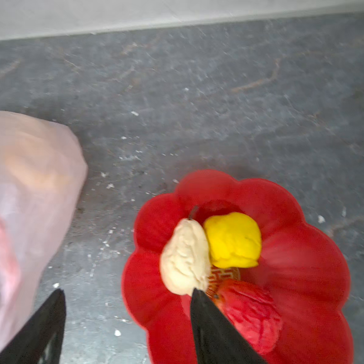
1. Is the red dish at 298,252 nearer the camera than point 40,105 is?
yes
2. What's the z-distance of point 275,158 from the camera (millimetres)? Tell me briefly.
Measured from the camera, point 275,158 is 379 millimetres away.
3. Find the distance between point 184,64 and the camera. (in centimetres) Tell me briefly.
Point 184,64 has a depth from the camera of 43.0 centimetres.
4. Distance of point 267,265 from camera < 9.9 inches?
no
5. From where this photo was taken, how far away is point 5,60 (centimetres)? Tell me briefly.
The z-distance from the camera to point 5,60 is 40.3 centimetres.
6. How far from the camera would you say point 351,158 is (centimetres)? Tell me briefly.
The camera is separated from point 351,158 by 39.1 centimetres.
